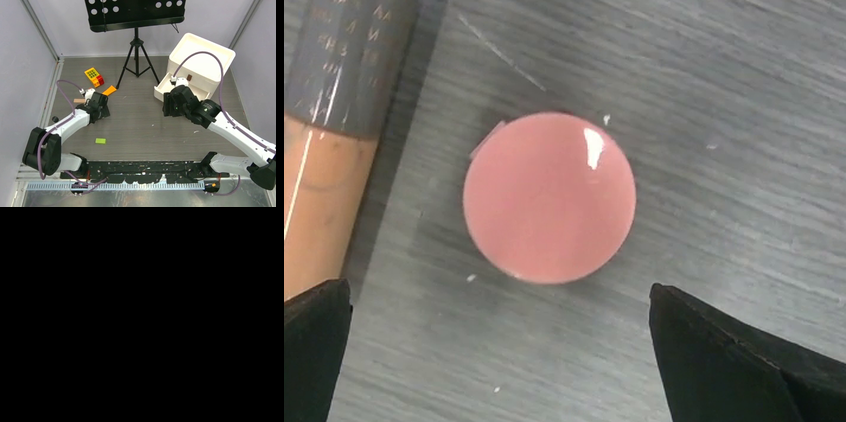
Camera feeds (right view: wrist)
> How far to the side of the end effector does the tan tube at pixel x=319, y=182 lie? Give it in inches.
Left: 2.1 in
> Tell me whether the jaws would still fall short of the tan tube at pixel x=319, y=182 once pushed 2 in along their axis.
No
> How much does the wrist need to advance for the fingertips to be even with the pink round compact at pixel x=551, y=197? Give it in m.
0.030 m
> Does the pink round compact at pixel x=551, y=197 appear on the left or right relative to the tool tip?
Right
